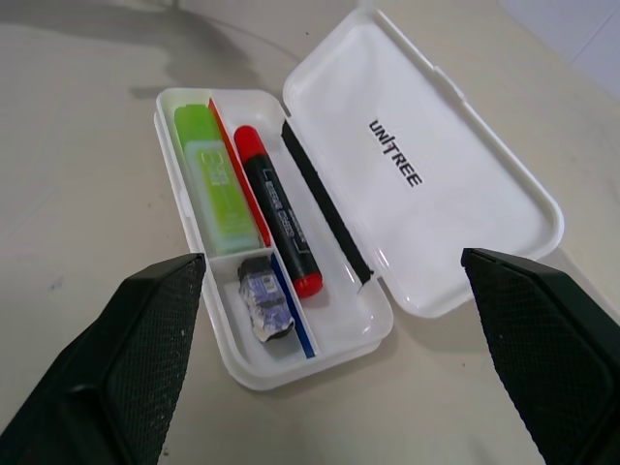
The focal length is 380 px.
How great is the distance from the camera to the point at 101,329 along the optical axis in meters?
0.064

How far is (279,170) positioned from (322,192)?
0.038 metres

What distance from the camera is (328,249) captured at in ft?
0.780

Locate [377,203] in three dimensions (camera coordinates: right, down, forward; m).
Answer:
(0.044, -0.017, 0.234)

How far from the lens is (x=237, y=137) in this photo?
258mm

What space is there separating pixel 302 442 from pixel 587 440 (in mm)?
130

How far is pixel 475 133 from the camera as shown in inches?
7.92

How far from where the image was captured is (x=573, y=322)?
0.207ft

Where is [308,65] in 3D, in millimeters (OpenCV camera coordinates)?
(2, -123, 281)

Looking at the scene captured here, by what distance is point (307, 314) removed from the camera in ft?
0.679

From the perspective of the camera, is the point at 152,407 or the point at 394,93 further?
the point at 394,93

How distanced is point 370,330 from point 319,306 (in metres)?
0.031

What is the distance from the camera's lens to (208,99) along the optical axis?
271 millimetres

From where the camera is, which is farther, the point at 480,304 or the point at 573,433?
the point at 480,304

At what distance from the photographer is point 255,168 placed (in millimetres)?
242

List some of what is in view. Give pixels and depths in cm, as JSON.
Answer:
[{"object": "light green highlighter", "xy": [215, 176], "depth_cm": 22.7}, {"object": "red marker", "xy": [278, 209], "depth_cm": 22.5}]

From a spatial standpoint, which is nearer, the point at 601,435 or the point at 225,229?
the point at 601,435

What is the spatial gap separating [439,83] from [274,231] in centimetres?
12.6
